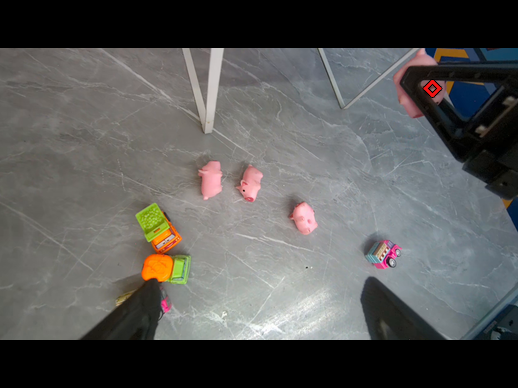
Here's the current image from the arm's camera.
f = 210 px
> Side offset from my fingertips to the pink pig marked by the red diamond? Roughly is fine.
14 centimeters right or so.
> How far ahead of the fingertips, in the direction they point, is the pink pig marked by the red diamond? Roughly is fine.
I'd say 12 centimeters.
